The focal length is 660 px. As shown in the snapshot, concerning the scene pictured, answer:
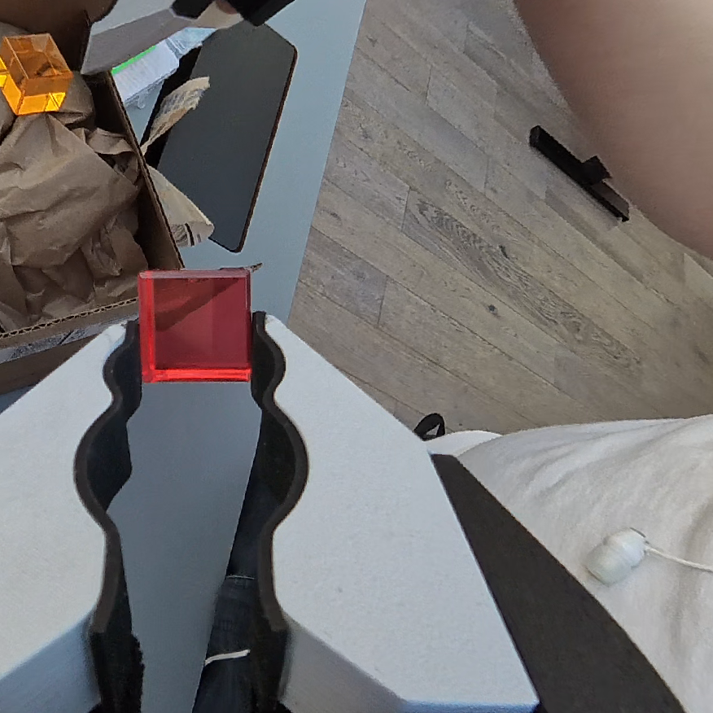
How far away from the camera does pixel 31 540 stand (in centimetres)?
7.3

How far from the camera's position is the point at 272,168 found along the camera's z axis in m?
0.616

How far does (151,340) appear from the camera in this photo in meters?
0.134

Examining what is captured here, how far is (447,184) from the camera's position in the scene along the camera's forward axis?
217.7 cm

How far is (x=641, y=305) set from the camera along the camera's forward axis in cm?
281.7

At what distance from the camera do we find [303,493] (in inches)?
3.46

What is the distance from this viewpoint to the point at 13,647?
0.060 meters

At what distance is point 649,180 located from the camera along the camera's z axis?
374mm
